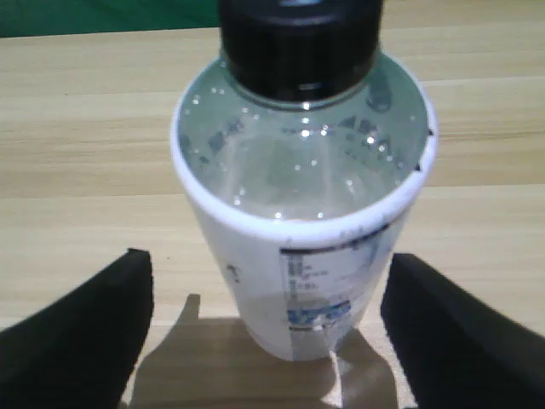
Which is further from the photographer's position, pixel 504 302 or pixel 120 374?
pixel 504 302

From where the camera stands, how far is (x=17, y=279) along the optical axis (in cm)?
24.8

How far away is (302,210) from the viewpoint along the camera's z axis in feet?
0.28

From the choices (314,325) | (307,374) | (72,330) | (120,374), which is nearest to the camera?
(72,330)

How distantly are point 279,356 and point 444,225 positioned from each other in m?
0.12

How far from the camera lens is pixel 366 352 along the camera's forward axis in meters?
0.21

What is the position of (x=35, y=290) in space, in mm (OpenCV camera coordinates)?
(-136, 59, 244)

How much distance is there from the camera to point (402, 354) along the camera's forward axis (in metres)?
0.11

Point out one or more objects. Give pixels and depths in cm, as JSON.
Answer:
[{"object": "upright white bottle", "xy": [302, 196], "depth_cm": 8.5}]

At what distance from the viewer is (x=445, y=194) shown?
25.9 cm

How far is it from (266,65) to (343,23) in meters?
0.01

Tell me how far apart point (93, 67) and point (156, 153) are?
0.11 m

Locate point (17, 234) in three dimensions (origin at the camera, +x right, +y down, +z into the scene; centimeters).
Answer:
(-15.8, 2.9, 26.5)

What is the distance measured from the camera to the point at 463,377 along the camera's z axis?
0.08m

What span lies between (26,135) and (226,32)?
0.29m

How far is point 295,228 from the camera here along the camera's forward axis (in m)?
0.09

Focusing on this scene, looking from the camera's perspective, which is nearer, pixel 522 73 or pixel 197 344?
pixel 197 344

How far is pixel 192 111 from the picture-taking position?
0.325ft
